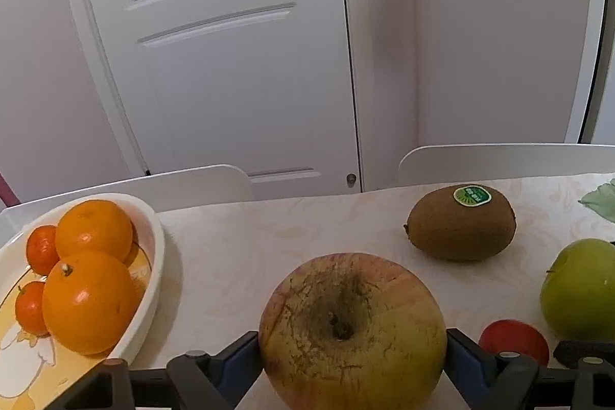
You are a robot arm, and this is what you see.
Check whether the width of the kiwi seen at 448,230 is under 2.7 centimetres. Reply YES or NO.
NO
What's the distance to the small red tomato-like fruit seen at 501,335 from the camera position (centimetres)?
~15.8 centimetres
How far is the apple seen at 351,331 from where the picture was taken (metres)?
~0.122 metres
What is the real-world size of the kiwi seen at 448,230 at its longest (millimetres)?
~63 millimetres
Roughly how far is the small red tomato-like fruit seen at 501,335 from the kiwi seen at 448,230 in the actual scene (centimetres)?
~6.9 centimetres
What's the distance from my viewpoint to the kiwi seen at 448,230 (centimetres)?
~20.5 centimetres
